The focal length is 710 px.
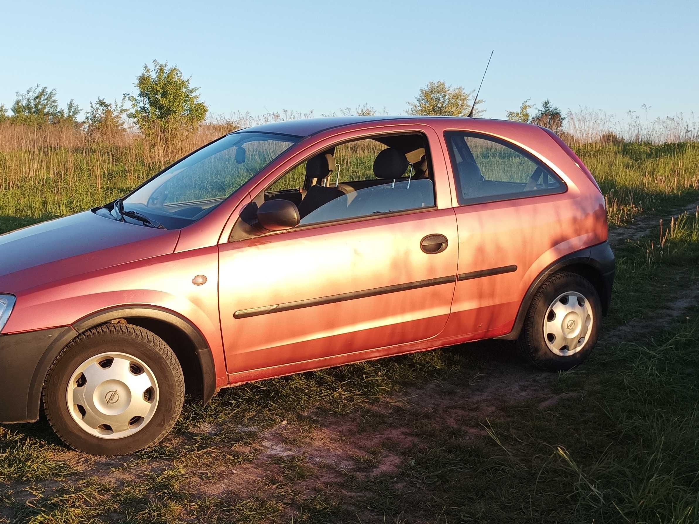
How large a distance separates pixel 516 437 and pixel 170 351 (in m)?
1.84

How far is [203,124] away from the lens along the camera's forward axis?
56.2 ft

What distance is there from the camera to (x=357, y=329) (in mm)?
4023

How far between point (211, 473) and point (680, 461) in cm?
218

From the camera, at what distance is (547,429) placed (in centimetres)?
383

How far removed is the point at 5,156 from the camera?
1453cm

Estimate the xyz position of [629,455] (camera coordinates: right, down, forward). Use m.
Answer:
(1.33, 0.92, 3.39)

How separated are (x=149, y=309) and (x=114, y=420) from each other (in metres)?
0.59

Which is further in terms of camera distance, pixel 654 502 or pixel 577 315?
pixel 577 315

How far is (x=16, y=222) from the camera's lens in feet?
29.9

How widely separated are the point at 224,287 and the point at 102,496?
112 cm

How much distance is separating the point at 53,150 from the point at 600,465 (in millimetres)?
15829

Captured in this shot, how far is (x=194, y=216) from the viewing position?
3828 mm

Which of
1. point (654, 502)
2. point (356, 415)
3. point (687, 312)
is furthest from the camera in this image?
point (687, 312)

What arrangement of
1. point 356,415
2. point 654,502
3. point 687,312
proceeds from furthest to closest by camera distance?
point 687,312 → point 356,415 → point 654,502

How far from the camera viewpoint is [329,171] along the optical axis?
456 centimetres

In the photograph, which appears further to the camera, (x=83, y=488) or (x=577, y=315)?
(x=577, y=315)

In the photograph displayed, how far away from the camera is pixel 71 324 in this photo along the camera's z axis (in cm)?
336

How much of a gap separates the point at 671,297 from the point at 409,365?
10.2 feet

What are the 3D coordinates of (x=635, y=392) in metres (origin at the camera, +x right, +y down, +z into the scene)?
(1.71, 0.78, 4.27)

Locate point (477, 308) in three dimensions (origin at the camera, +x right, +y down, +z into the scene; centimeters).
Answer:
(79, 29, 443)

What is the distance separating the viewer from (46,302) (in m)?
3.33

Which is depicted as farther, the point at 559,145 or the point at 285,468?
the point at 559,145
